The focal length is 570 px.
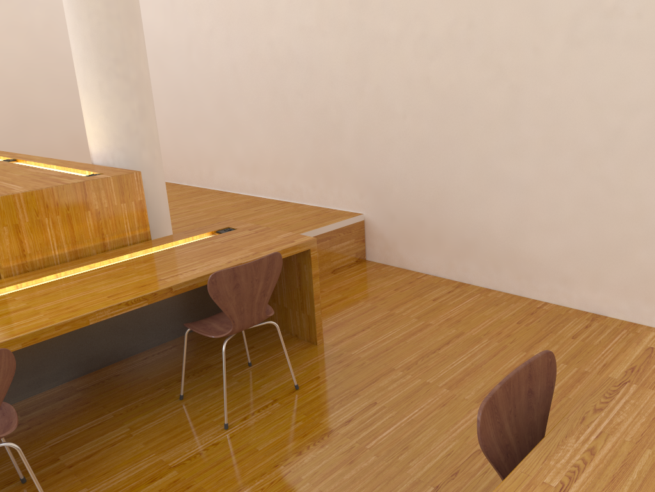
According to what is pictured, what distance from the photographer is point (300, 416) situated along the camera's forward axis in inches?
97.5

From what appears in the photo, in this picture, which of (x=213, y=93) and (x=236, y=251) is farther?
(x=213, y=93)

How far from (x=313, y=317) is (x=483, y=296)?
1.22 metres

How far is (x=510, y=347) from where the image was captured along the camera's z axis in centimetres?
296

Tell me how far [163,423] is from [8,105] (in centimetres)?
472

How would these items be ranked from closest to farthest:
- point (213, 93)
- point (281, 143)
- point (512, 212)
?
point (512, 212)
point (281, 143)
point (213, 93)

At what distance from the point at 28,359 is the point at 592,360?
274cm

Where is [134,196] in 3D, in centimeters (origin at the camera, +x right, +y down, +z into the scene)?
(-104, -27, 305)

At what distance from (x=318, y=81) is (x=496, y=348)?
250 centimetres

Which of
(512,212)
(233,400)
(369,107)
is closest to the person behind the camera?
(233,400)

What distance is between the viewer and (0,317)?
218 cm

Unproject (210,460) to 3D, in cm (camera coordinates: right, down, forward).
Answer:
(-46, 84, 222)

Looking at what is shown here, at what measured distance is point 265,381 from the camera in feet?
9.13

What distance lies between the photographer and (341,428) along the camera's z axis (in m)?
2.37

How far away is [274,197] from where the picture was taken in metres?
5.14

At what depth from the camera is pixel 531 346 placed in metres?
2.96

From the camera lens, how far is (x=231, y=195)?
5418 millimetres

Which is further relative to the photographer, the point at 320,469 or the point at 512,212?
the point at 512,212

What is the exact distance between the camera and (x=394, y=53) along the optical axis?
3.84m

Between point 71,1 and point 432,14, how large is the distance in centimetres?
214

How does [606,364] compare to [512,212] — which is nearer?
[606,364]

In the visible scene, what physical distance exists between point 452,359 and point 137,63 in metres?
2.48

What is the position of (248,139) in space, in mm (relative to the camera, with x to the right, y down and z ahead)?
(-724, -970, 5197)
